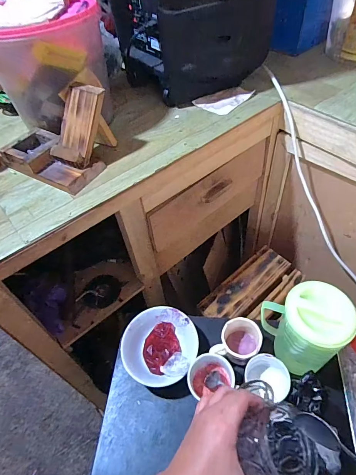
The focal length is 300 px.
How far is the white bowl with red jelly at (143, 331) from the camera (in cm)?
64.4
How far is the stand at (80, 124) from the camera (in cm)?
62.4
